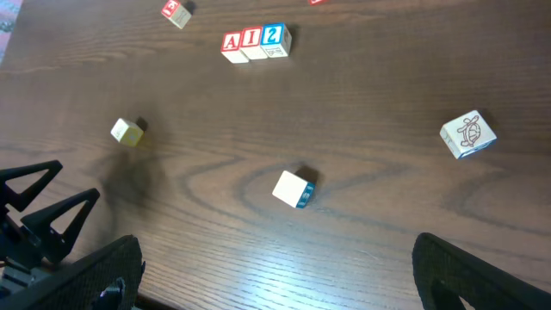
[request] Does pixel (478, 175) or pixel (201, 144) sit farther from the camera?
[A] pixel (201, 144)
[B] pixel (478, 175)
[reply] A
[request] pixel (529, 51) vs pixel (34, 258), which is further away
[A] pixel (34, 258)
[B] pixel (529, 51)
[reply] A
[request] If I drew a straight line from pixel (529, 51) to pixel (478, 175), how long would it be?
[A] 21 centimetres
[B] 55 centimetres
[C] 13 centimetres
[D] 34 centimetres
[reply] C
[request] Tell me the distance from the camera to pixel (357, 72).
[A] 18 centimetres
[B] 58 centimetres
[C] 33 centimetres
[D] 103 centimetres
[reply] C
[request] Tell me the distance between pixel (317, 258) and pixel (34, 258).
[A] 18 centimetres
[B] 96 centimetres
[C] 31 centimetres
[D] 55 centimetres
[reply] C
[request] What's the z-distance of pixel (463, 21) from the camera?
[A] 55 centimetres
[B] 29 centimetres
[C] 8 centimetres
[D] 16 centimetres
[reply] B
[request] I'd like the distance from the camera to pixel (317, 258).
[A] 17 centimetres
[B] 30 centimetres
[reply] B
